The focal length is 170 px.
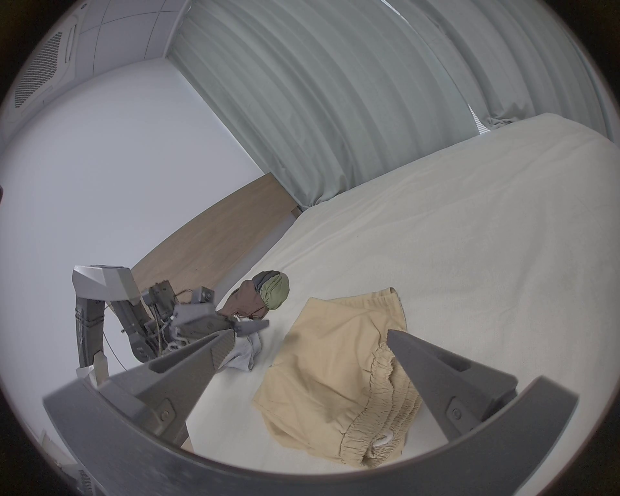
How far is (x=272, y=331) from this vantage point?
41.2 cm

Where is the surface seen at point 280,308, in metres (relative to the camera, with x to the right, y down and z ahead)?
(-0.085, 0.180, 0.481)

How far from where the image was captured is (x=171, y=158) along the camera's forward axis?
0.905 metres

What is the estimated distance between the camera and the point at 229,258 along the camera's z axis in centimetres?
101.0

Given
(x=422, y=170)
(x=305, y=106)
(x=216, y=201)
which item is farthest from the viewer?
(x=216, y=201)

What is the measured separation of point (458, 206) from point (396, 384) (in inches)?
16.29

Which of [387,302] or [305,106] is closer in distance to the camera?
[387,302]

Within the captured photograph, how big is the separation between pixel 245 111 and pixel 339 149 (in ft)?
2.790

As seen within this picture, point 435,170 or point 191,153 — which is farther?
point 191,153

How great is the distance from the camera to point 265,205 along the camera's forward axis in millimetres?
1293

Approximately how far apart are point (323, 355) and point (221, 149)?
5.194 ft

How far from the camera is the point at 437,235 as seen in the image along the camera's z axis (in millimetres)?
306

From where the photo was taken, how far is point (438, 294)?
8.40 inches

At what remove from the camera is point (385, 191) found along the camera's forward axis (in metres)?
0.710

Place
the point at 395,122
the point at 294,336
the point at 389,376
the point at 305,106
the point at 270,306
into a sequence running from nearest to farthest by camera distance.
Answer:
the point at 389,376 → the point at 294,336 → the point at 270,306 → the point at 395,122 → the point at 305,106

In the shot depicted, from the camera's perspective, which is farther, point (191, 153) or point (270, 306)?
point (191, 153)

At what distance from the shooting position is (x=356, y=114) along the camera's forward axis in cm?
83.9

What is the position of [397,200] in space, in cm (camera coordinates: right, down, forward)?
(32.4, -17.8, 55.9)

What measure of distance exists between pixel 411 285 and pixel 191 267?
1.041 m

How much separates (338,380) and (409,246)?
0.303 meters

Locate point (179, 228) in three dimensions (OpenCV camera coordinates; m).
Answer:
(-0.815, -0.124, 0.881)

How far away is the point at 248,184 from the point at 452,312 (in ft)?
4.567

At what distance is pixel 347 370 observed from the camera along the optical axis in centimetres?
19.9
